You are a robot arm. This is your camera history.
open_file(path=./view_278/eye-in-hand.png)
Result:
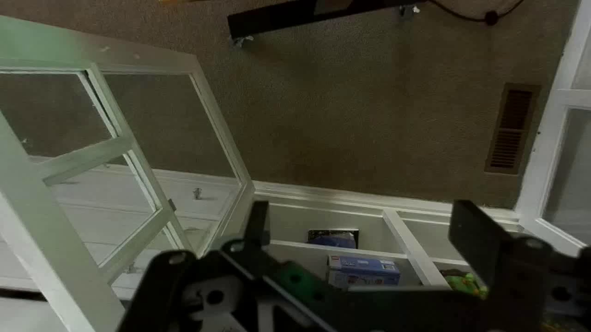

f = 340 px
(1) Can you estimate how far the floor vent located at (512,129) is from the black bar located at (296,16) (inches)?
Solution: Approx. 35.1 in.
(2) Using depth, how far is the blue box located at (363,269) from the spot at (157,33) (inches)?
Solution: Approx. 40.2 in.
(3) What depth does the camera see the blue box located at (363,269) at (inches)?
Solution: Approx. 36.0 in.
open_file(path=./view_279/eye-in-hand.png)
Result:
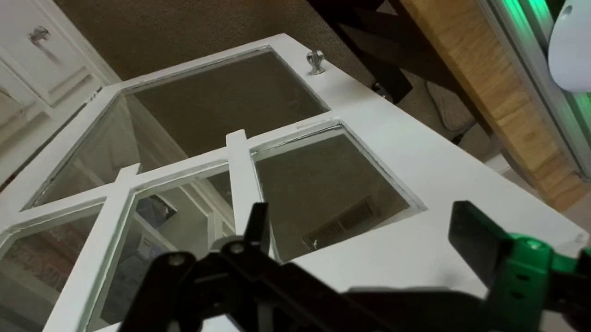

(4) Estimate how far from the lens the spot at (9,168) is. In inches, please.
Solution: Approx. 19.5 in.
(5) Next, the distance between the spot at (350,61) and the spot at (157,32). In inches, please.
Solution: Approx. 22.7 in.
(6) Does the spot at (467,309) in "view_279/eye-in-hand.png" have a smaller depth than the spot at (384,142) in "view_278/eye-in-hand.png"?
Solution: Yes.
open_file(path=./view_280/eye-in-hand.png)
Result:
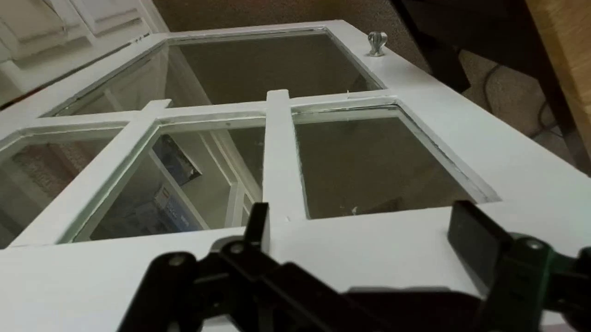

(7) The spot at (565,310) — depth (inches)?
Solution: Approx. 4.5 in.
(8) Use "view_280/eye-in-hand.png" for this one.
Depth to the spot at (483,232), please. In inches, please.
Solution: Approx. 5.2 in.
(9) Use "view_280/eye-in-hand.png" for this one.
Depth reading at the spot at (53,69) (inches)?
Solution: Approx. 20.0 in.
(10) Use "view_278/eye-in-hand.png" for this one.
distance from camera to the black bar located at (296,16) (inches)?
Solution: Approx. 39.7 in.
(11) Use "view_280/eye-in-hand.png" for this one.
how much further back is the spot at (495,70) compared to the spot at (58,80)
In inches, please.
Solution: Approx. 20.6 in.
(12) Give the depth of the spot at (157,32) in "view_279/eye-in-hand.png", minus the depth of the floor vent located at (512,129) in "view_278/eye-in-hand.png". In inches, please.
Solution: -12.8 in.
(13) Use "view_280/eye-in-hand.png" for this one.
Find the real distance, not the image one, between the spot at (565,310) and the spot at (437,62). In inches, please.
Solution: Approx. 34.0 in.
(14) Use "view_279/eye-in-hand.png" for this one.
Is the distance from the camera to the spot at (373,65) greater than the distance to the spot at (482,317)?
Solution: Yes.
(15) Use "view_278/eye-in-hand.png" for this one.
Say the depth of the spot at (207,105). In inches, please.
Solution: Approx. 42.0 in.
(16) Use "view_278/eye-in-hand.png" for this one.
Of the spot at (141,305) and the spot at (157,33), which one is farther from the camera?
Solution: The spot at (157,33).
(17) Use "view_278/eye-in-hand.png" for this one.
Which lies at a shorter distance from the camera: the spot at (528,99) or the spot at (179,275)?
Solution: The spot at (179,275).
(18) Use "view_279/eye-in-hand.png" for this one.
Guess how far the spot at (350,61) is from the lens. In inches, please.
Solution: Approx. 42.8 in.
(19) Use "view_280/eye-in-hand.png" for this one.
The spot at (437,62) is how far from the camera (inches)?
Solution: Approx. 34.3 in.
